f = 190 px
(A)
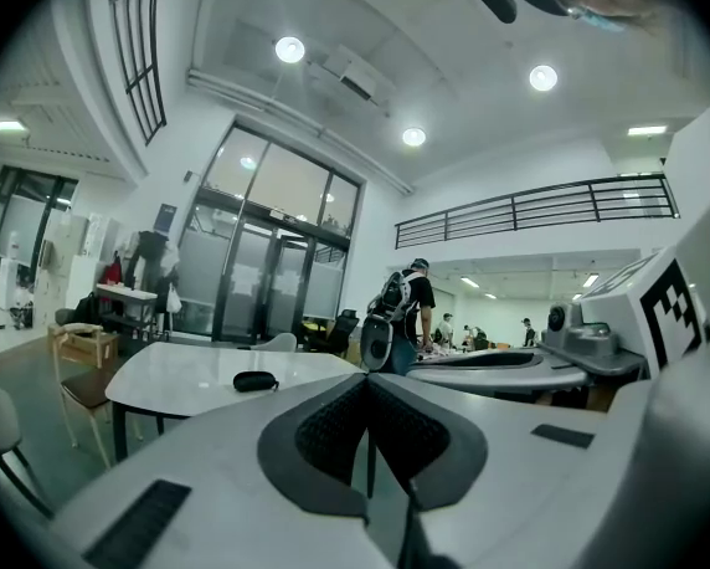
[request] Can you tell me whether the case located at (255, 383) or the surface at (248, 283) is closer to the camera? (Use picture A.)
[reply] The case located at (255, 383).
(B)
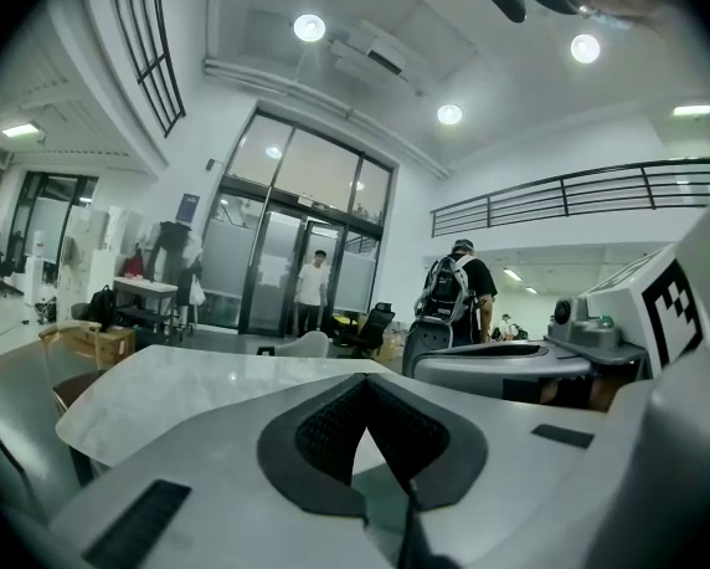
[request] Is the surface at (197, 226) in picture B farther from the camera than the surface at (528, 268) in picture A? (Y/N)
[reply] N.
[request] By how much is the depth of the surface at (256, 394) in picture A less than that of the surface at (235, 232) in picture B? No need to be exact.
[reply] 8 feet.
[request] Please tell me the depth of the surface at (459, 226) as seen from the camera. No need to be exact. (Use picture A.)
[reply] 12 feet.
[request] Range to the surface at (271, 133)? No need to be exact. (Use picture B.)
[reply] 10 feet.
